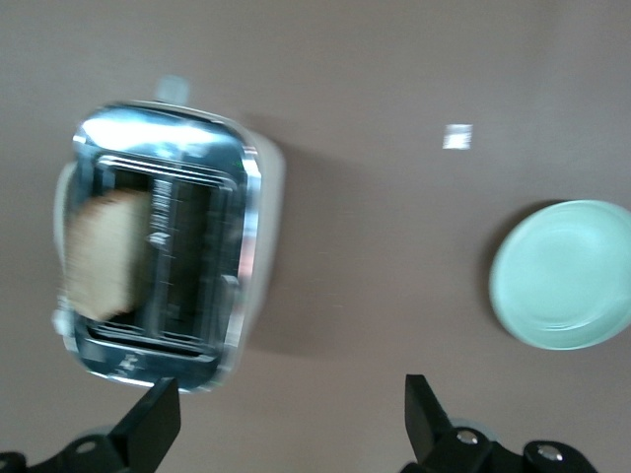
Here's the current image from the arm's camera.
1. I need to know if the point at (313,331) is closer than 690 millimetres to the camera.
yep
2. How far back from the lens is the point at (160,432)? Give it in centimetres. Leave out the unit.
13.2
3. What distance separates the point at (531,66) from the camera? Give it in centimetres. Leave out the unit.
45.2
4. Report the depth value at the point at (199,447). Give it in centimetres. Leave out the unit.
56.7
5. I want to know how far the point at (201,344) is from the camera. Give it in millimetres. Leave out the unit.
335
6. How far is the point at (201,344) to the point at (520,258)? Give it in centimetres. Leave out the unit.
40.0
